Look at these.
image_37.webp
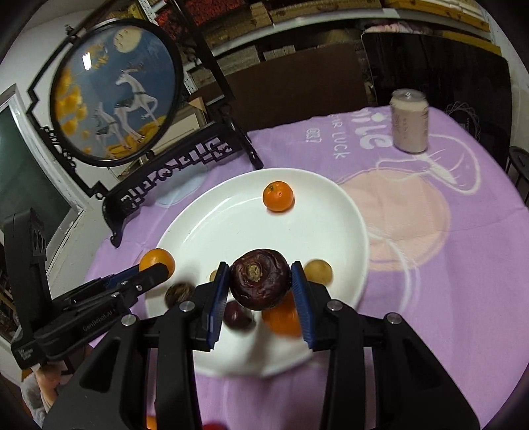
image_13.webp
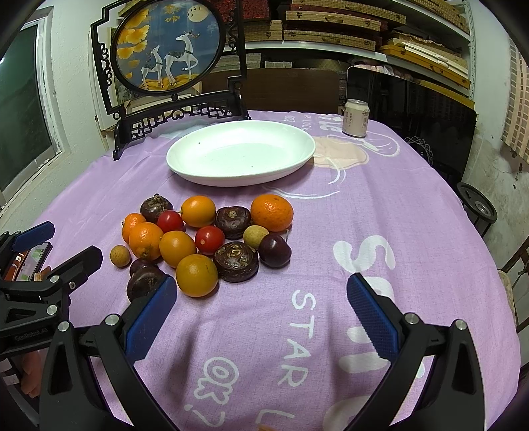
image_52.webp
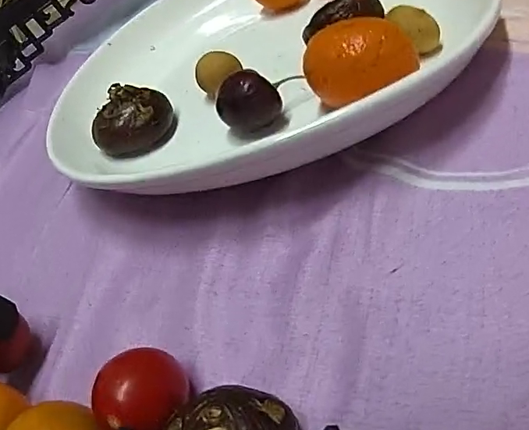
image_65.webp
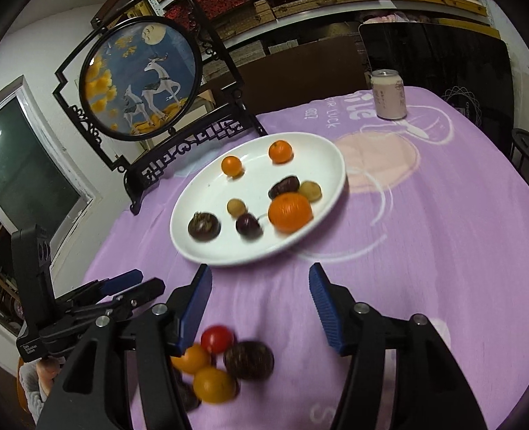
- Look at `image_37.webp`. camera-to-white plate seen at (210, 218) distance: 11.5 inches
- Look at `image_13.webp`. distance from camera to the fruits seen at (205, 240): 7.4 inches
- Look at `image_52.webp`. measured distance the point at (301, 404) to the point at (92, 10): 19.0 inches
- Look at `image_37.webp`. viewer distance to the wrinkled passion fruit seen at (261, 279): 4.6 inches
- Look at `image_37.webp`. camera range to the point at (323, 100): 32.7 inches
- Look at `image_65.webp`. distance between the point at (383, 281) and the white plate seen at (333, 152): 6.9 inches
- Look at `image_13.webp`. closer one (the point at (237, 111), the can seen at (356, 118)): the can seen at (356, 118)
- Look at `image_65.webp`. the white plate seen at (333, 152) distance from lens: 10.3 inches
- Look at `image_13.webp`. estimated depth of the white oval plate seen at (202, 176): 9.7 inches
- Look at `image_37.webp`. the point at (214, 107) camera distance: 13.4 inches
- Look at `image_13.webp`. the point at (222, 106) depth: 20.6 inches
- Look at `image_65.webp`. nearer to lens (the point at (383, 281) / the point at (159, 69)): the point at (383, 281)
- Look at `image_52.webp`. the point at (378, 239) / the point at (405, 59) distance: 2.8 inches
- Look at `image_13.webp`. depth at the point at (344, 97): 38.1 inches
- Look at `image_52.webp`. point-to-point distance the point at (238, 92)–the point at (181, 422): 5.3 inches
